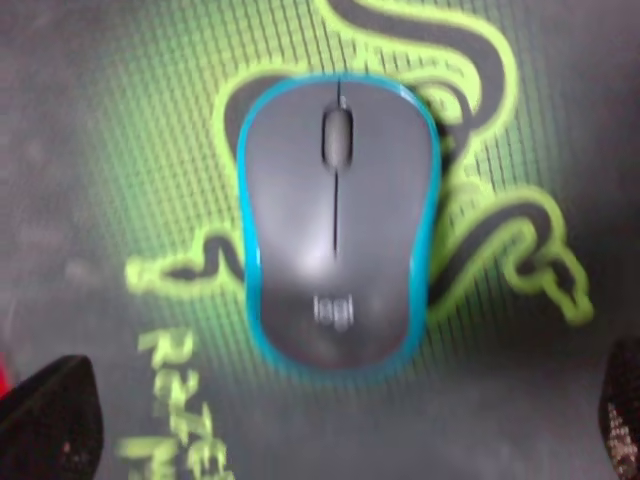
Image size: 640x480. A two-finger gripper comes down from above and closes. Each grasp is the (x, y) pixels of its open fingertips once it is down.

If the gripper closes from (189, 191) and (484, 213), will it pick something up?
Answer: Yes

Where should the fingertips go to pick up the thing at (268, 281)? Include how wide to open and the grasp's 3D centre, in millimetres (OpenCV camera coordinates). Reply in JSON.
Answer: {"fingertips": [[210, 219], [467, 225]], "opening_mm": 78, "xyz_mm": [3, -6, 183]}

